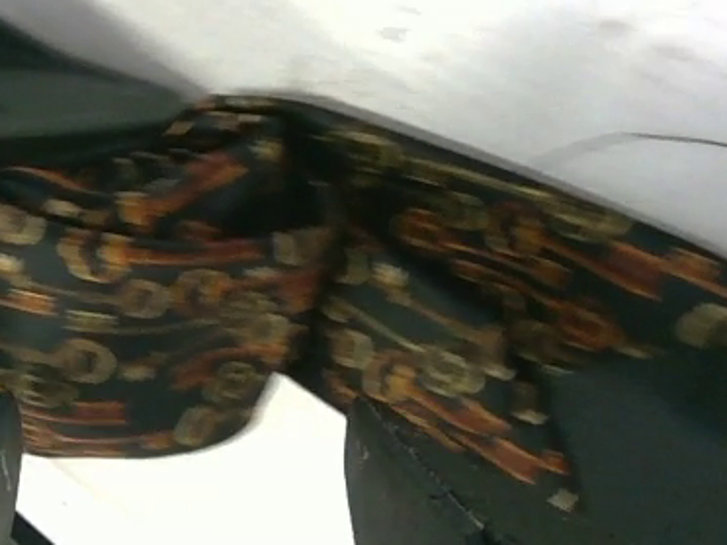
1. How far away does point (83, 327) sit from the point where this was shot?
It's 0.143 m away.
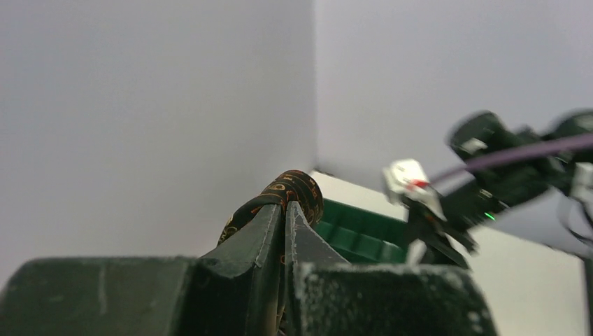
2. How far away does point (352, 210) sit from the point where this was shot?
It's 0.751 m away.
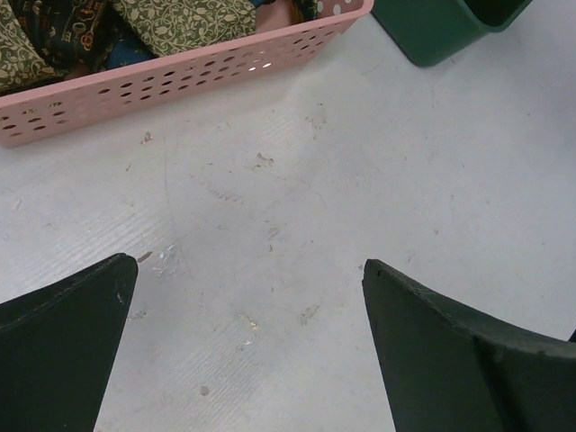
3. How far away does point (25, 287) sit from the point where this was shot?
It's 0.251 m away.
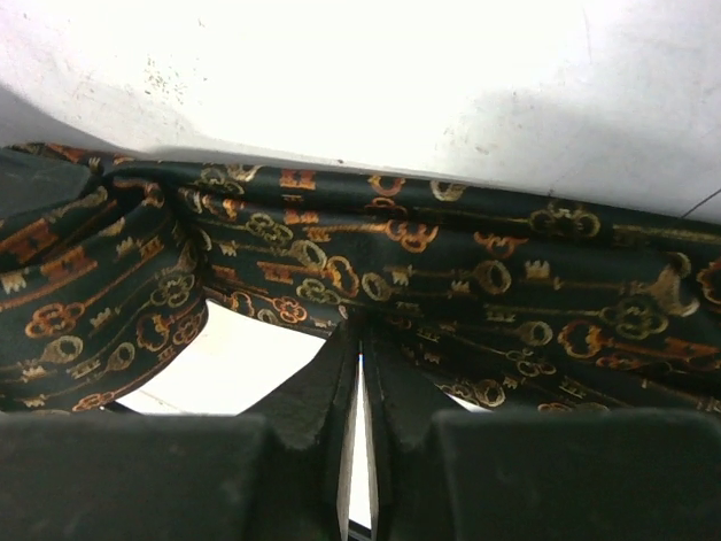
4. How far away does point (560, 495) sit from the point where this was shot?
It's 0.030 m away.
